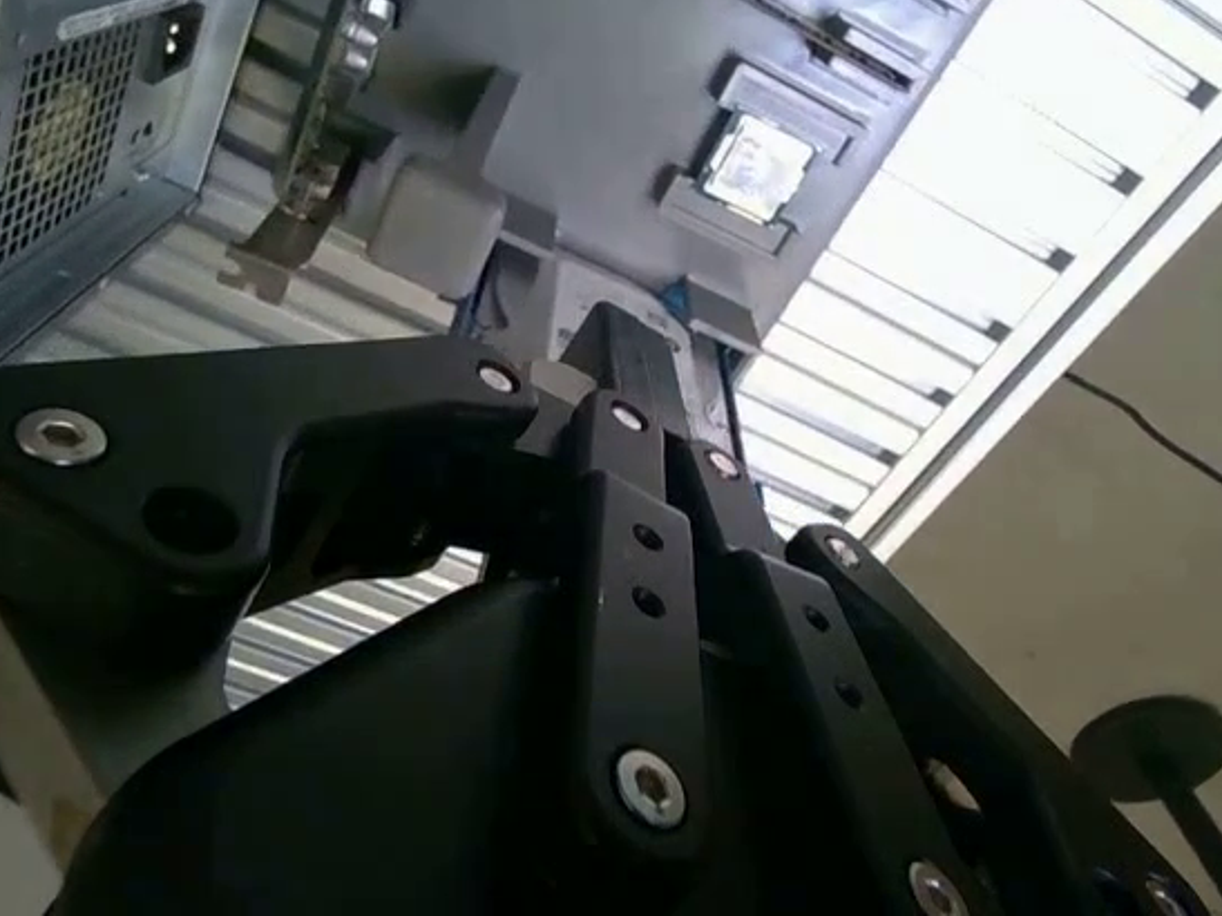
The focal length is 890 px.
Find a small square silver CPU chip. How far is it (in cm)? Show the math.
Position in the image: (758, 161)
Opposite edges: (715, 147), (796, 190)
Apparent span = √((796 - 715)² + (190 - 147)²) = 92 px
True span ≈ 3.6 cm
Depth = focal length × true span / apparent span = 890 × 3.6 / 92 = 34.8 cm
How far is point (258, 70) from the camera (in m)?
0.338
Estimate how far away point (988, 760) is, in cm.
8.9
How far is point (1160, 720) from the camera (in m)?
1.696
